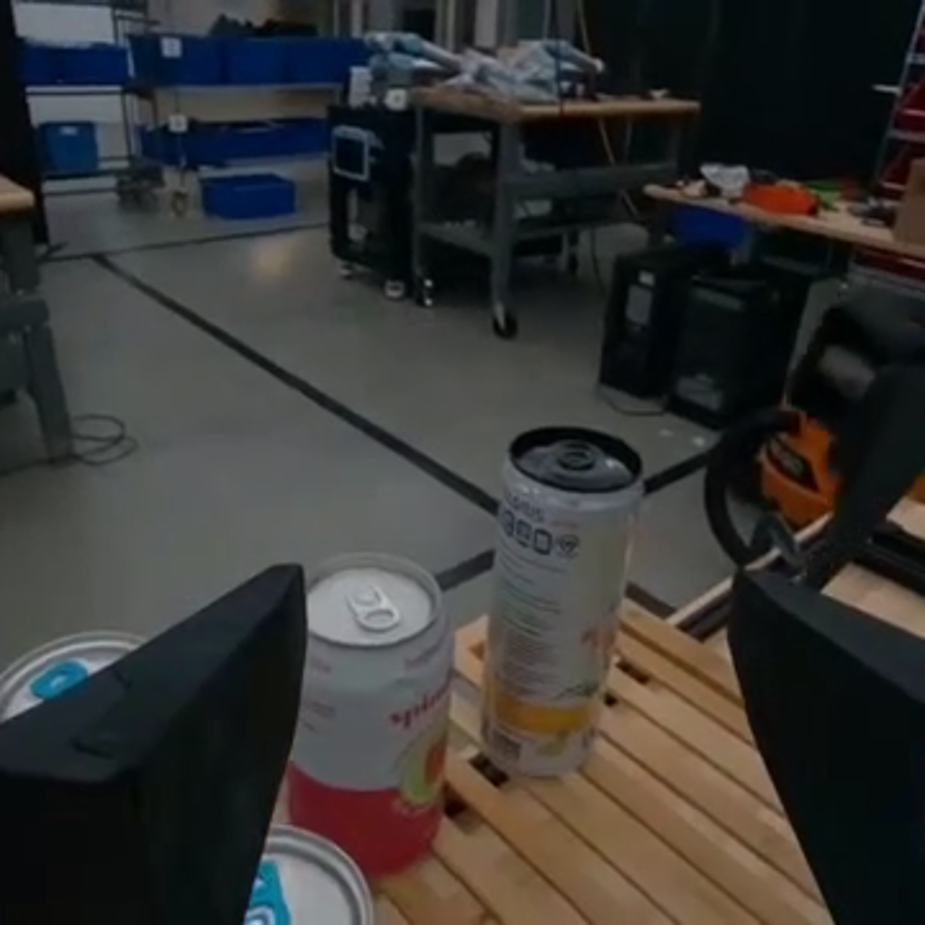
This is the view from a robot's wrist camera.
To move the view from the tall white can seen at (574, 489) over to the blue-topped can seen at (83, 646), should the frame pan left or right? left
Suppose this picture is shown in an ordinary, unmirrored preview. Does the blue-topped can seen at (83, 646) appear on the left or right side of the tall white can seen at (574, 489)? left
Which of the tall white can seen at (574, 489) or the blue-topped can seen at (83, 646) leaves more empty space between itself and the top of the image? the blue-topped can
